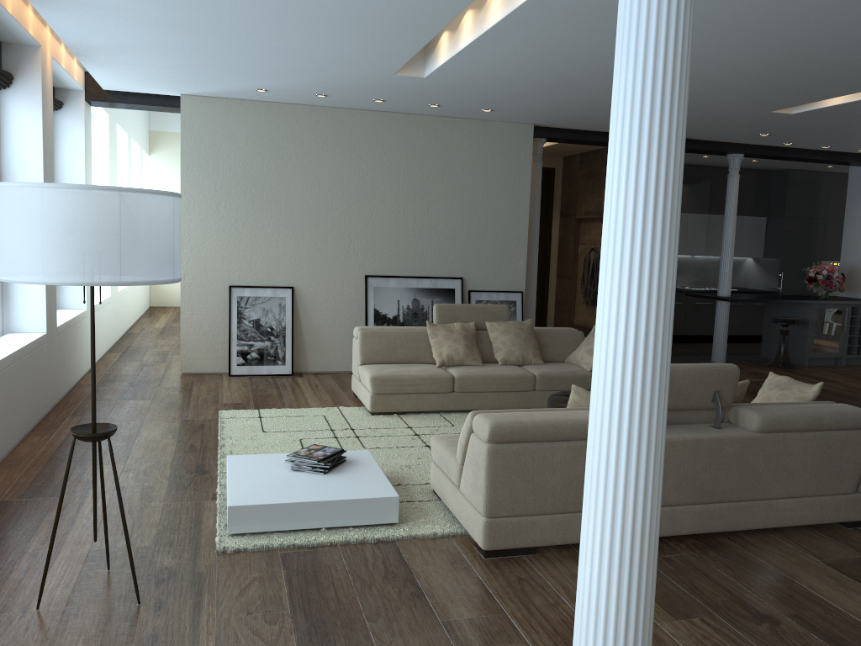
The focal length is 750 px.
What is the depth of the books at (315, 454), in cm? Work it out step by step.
Endpoints: (286, 460), (345, 450)
True span ≈ 36.2 cm
Span in pixels = sqrt((345 - 286)^2 + (460 - 450)^2) = 60 px
Depth = focal length * true span / span in pixels = 750 * 36.2 / 60 = 452.5 cm
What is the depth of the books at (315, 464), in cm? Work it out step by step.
Endpoints: (291, 465), (345, 460)
True span ≈ 33.0 cm
Span in pixels = sqrt((345 - 291)^2 + (465 - 460)^2) = 54 px
Depth = focal length * true span / span in pixels = 750 * 33.0 / 54 = 458.3 cm
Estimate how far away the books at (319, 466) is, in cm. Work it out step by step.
Endpoints: (287, 462), (346, 457)
True span ≈ 36.1 cm
Span in pixels = sqrt((346 - 287)^2 + (462 - 457)^2) = 59 px
Depth = focal length * true span / span in pixels = 750 * 36.1 / 59 = 458.9 cm
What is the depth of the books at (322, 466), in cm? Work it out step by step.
Endpoints: (290, 466), (346, 460)
True span ≈ 33.9 cm
Span in pixels = sqrt((346 - 290)^2 + (466 - 460)^2) = 56 px
Depth = focal length * true span / span in pixels = 750 * 33.9 / 56 = 454.0 cm
